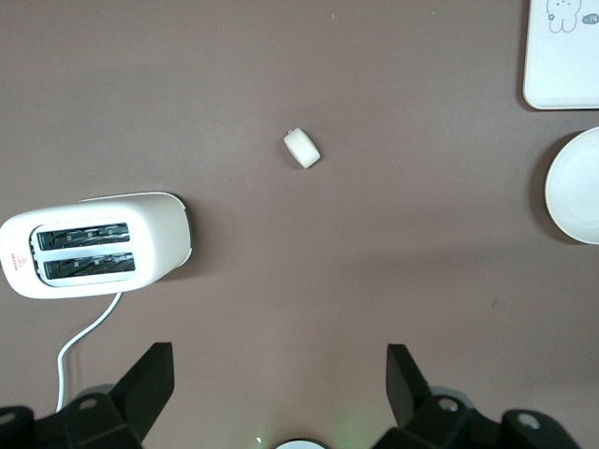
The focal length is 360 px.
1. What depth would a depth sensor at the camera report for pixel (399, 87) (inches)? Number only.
23.9
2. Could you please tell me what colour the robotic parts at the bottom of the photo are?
Black.
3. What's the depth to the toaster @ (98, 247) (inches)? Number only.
19.6
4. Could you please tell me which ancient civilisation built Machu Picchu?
Machu Picchu was built by the Inca in the 15th century.
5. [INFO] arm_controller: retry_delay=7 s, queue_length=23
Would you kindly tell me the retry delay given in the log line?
7 s
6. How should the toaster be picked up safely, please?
Make sure it is unplugged and cool, then hold it by the sides of its body and keep the cord clear.
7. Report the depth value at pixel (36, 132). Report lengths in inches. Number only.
24.6
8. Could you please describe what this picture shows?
A white two-slot toaster, a small white cylindrical object and parts of other white items sit on a brownish-grey surface, with black robotic parts at the bottom edge.
